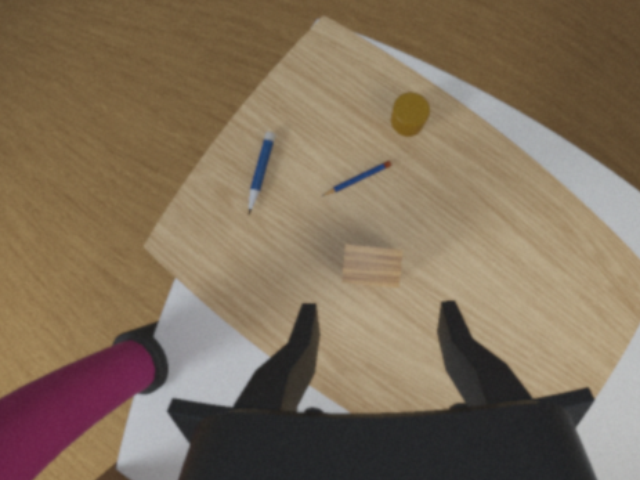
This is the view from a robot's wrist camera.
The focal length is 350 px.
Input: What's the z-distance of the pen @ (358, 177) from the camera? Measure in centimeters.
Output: 40.2 cm
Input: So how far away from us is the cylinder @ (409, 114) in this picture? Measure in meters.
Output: 0.364 m
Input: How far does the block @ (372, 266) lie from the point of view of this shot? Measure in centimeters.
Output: 35.2 cm
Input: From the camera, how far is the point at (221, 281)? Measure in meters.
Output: 0.427 m
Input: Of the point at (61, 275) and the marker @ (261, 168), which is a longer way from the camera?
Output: the point at (61, 275)
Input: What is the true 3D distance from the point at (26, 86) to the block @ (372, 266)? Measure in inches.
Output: 86.5 in
